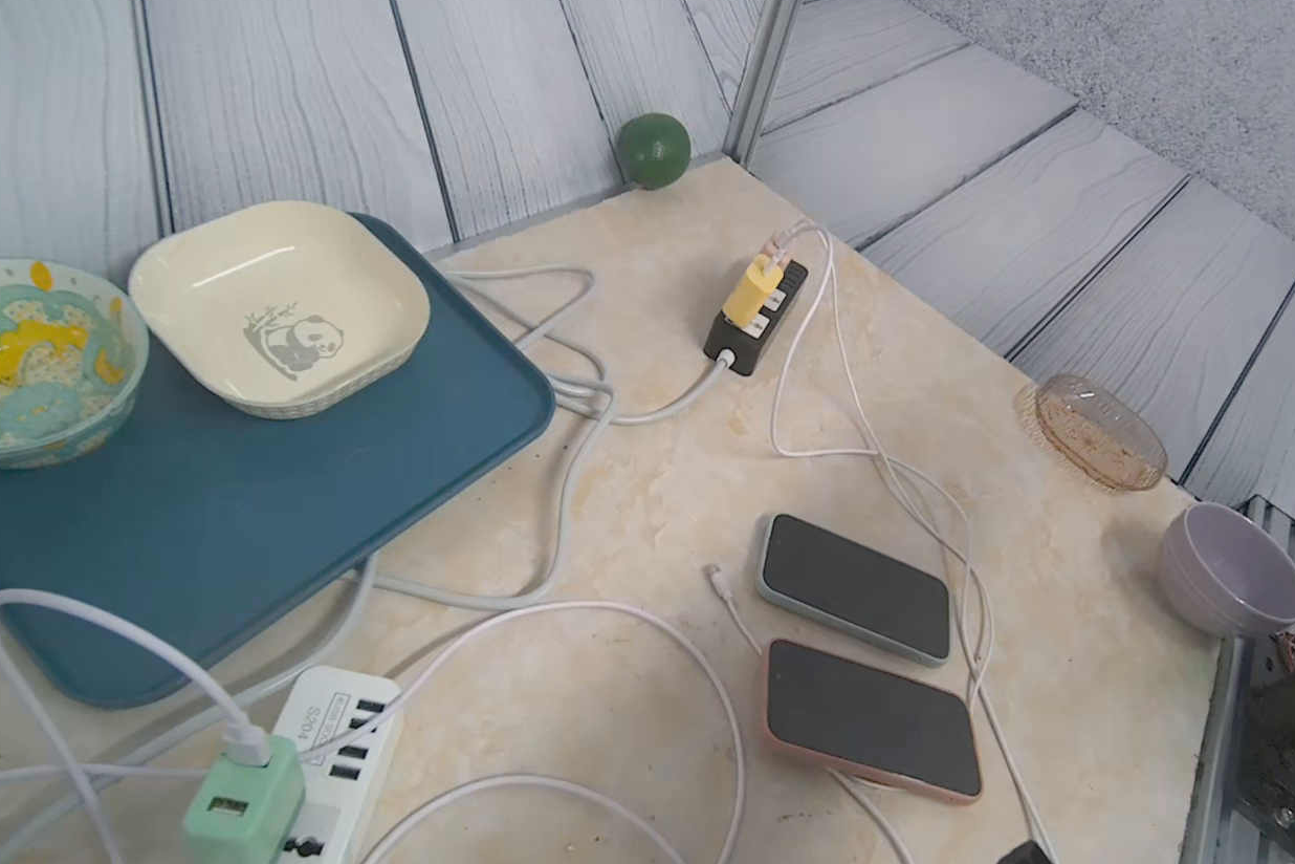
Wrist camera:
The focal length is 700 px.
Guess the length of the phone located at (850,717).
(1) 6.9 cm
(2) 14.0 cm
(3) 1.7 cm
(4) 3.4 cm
2
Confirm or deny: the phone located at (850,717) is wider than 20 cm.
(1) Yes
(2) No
2
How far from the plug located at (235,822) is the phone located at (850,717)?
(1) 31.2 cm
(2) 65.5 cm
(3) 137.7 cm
1
